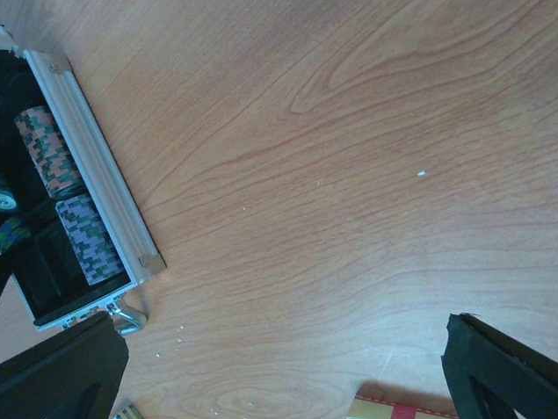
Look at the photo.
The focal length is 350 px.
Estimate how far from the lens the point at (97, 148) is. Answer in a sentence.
I'd say 278 mm.
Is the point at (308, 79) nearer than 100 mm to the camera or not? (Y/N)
N.
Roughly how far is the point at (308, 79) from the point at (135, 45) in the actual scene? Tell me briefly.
Estimated: 143 mm.
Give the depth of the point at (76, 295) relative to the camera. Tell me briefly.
Roughly 312 mm from the viewpoint.
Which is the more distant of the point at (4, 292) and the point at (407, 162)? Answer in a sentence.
The point at (4, 292) is more distant.
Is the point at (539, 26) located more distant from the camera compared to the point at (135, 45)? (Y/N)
N.
